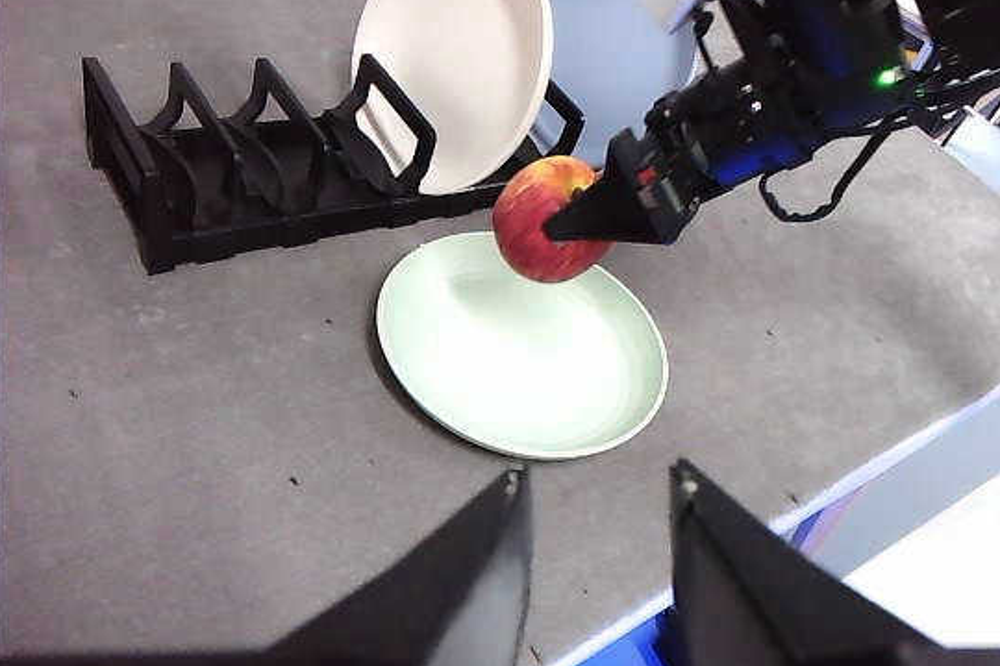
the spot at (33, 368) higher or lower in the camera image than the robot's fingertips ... higher
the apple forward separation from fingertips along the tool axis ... 14.9in
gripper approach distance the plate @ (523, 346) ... 16.4in
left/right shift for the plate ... left: 2.1in
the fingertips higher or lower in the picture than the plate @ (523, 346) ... lower
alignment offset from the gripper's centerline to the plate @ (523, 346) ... left: 2.1in / down: 5.8in
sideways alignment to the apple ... left: 1.3in
